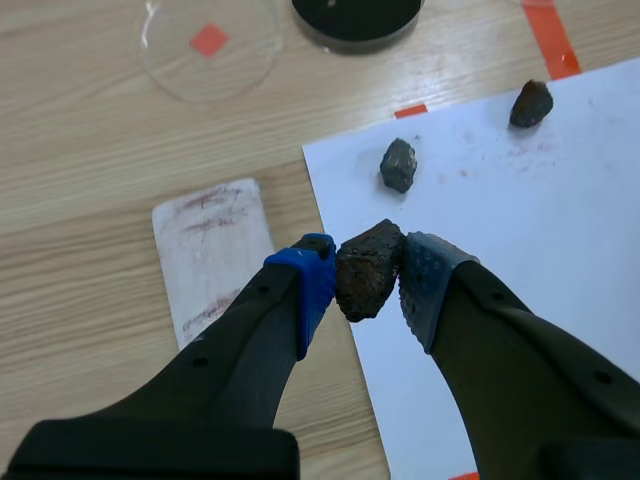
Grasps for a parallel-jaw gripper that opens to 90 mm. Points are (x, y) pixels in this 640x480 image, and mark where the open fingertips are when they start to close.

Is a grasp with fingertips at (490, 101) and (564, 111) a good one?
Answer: Yes

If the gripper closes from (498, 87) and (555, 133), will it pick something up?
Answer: Yes

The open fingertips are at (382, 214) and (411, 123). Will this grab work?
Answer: Yes

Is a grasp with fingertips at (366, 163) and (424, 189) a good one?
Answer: Yes

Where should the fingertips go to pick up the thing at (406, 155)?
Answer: [[363, 156], [432, 181]]

